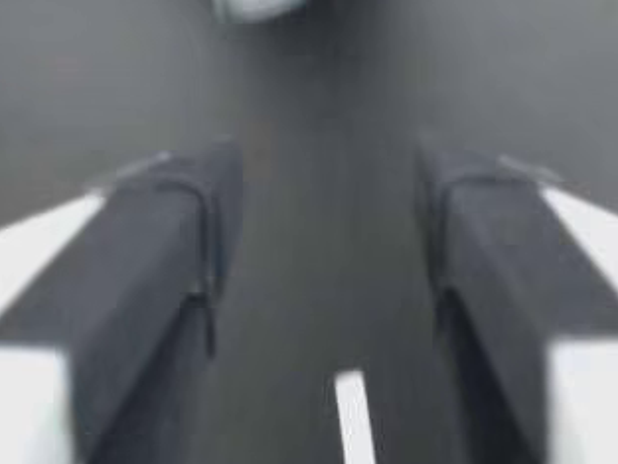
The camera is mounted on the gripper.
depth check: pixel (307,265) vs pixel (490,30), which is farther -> pixel (490,30)
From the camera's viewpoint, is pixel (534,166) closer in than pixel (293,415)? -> no
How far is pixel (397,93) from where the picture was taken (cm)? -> 53.6 cm
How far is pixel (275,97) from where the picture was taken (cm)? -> 54.9 cm
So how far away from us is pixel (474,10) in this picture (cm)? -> 56.8 cm
